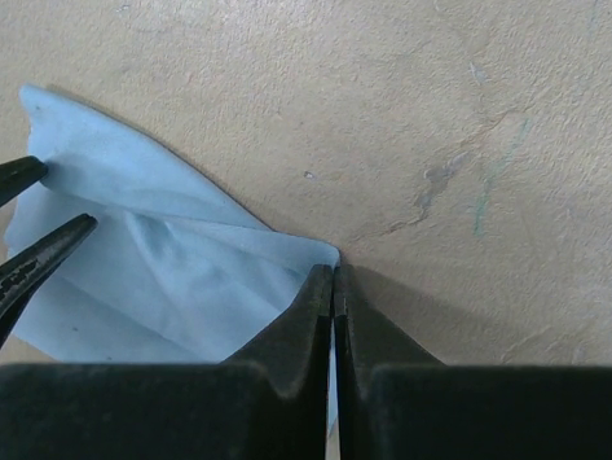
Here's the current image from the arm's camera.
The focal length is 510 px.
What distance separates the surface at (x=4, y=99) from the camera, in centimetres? 17.2
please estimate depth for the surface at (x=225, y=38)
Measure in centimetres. 14.0
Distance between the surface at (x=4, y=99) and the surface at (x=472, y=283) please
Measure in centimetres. 16.1
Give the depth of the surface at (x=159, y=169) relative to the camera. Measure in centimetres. 15.9
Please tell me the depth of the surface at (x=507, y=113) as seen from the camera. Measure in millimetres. 122
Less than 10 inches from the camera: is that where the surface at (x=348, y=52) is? Yes
